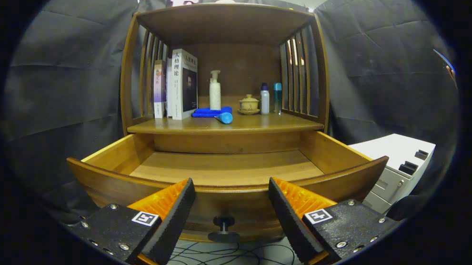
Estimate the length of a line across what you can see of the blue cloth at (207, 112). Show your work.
Real span ≈ 14.5 cm
Edges: (192, 113), (231, 111)
Span in pixels = √((231 − 192)² + (113 − 111)²) = 39 px
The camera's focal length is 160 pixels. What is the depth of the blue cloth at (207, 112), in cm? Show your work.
Distance from the camera = focal length × real span ÷ span in pixels = 160 × 14.5 ÷ 39 = 59.5 cm
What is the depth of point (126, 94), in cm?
33.4
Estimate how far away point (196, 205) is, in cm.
14.0
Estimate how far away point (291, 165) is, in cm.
37.1
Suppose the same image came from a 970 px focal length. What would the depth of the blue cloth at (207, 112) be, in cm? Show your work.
Distance from the camera = focal length × real span ÷ span in pixels = 970 × 14.5 ÷ 39 = 360.6 cm
